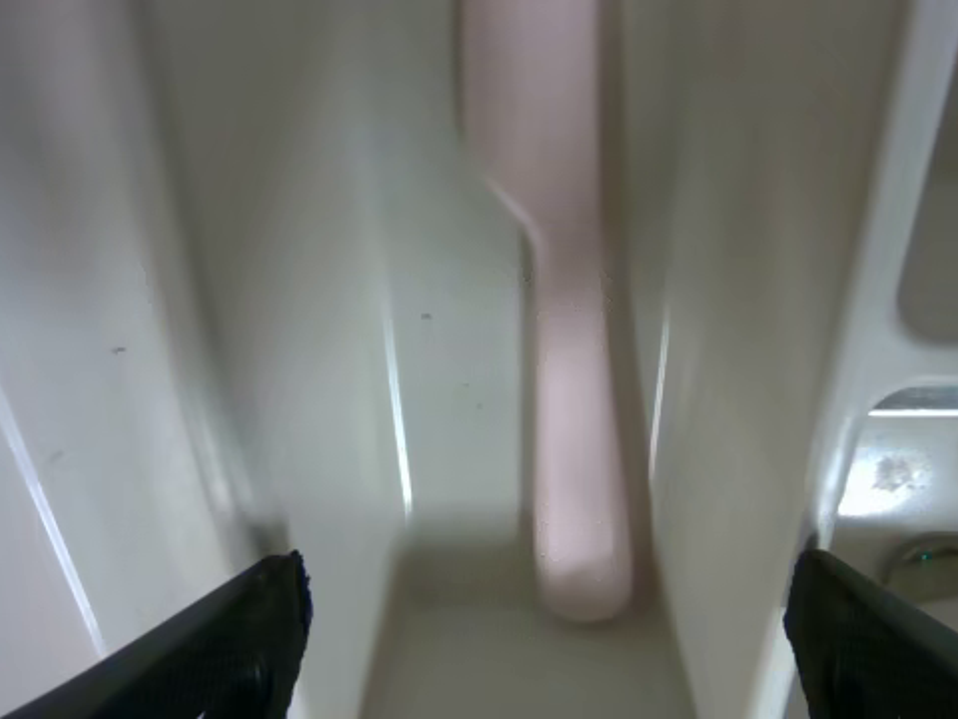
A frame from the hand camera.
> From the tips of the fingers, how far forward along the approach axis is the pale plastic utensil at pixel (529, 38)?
5.1 cm.
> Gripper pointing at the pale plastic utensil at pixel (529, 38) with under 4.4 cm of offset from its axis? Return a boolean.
False
